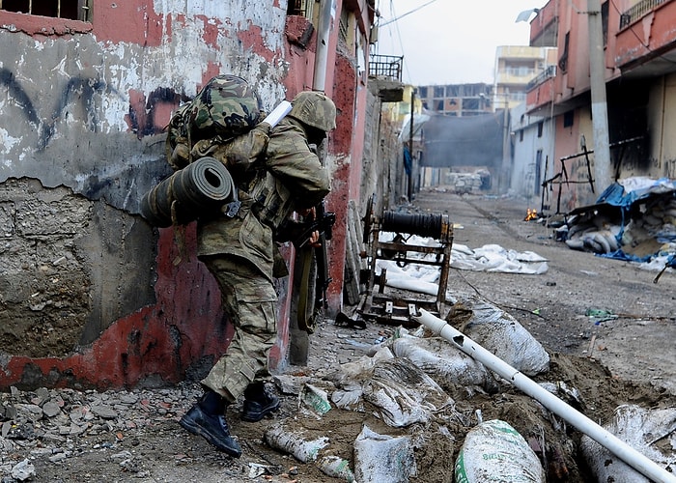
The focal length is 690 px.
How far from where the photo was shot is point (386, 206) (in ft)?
60.5

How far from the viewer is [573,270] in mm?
10742

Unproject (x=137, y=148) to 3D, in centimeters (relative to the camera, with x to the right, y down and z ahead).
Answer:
(-107, -50, 370)

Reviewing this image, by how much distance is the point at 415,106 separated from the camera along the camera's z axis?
4341 centimetres

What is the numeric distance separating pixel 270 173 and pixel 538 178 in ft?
101

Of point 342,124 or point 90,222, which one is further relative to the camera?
point 342,124

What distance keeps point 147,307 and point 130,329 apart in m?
0.15

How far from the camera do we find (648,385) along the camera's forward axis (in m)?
4.08

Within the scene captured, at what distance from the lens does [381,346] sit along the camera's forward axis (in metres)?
4.50

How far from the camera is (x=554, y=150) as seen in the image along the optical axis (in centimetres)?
2806

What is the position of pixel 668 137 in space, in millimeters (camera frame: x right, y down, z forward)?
(7759, -2435, 16234)

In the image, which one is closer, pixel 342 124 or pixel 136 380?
pixel 136 380

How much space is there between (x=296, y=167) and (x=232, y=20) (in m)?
1.11

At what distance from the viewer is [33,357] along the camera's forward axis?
3588 millimetres

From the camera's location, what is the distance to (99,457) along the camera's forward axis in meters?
3.05

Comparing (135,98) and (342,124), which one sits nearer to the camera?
(135,98)

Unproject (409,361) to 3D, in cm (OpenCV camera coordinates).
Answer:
(39, 65, 372)

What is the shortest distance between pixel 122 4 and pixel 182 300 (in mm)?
1592

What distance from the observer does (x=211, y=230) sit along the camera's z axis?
321cm

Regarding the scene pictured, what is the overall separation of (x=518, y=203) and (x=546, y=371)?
102 ft

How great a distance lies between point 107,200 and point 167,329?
0.77 meters

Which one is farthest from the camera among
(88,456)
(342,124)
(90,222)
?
(342,124)

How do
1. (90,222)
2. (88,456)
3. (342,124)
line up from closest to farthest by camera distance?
1. (88,456)
2. (90,222)
3. (342,124)
